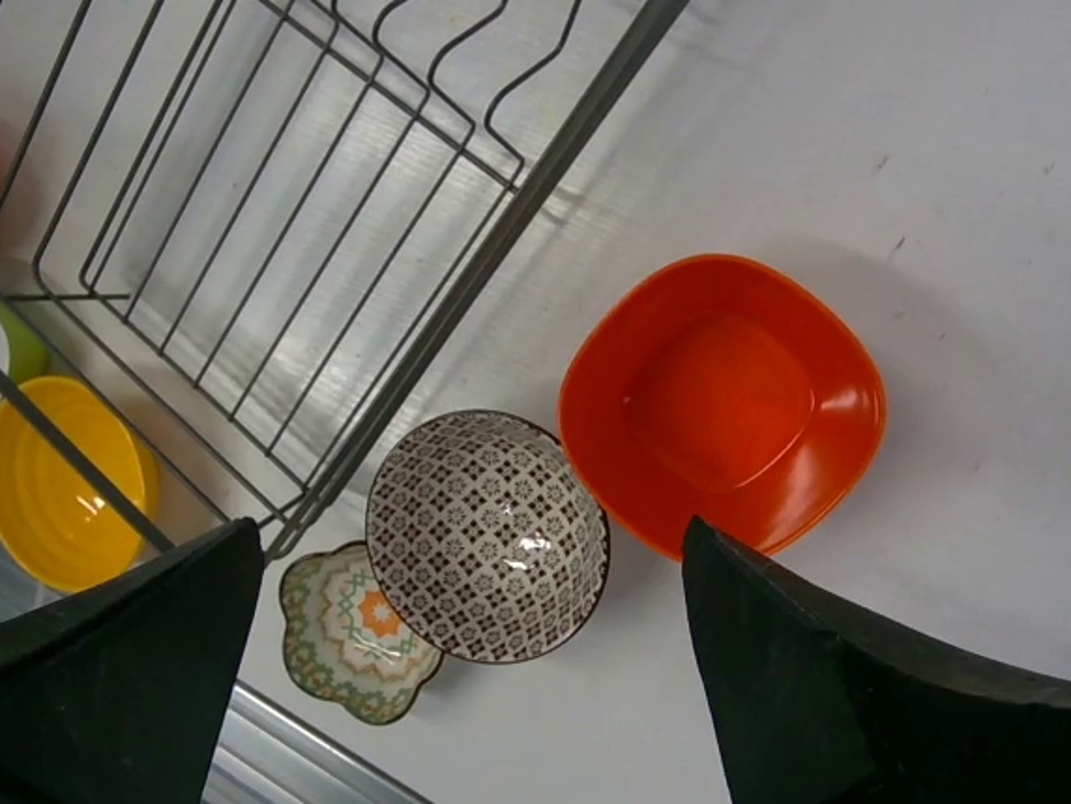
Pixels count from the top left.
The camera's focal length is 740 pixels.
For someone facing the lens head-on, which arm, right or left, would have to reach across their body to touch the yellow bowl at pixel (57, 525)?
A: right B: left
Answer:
B
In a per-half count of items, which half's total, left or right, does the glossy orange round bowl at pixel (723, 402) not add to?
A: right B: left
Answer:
B
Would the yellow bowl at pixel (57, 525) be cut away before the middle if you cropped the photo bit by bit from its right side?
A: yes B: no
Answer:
B
